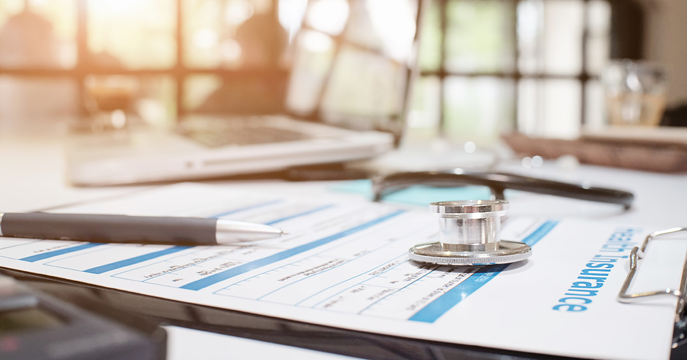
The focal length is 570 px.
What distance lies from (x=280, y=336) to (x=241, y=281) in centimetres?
7

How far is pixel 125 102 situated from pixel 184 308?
1.74m

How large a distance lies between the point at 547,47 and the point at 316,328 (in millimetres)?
6186

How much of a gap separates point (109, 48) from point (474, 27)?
11.3ft

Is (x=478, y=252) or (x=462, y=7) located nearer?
(x=478, y=252)

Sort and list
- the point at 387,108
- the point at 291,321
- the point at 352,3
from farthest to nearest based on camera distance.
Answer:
the point at 352,3 → the point at 387,108 → the point at 291,321

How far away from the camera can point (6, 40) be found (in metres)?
3.63

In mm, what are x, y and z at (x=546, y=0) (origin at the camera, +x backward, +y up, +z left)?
(-5855, 1855, -2098)

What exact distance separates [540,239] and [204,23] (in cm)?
442

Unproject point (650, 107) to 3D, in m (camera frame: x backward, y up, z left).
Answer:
(-1.08, 0.14, -0.58)

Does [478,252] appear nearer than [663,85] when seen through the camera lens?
Yes

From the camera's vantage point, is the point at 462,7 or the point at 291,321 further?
the point at 462,7

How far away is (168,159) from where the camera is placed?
0.69 m

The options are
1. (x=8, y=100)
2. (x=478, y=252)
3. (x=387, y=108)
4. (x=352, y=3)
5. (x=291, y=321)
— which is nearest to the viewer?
(x=291, y=321)

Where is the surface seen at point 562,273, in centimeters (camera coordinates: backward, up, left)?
(-29, -5, -11)

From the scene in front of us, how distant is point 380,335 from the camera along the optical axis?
0.69 ft

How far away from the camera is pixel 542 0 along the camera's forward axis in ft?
19.1

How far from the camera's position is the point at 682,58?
16.7 ft

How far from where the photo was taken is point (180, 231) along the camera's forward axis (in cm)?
35

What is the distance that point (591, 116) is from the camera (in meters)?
5.69

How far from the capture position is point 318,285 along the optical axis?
0.27 m

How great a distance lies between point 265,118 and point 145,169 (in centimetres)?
90

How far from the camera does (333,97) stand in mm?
1023
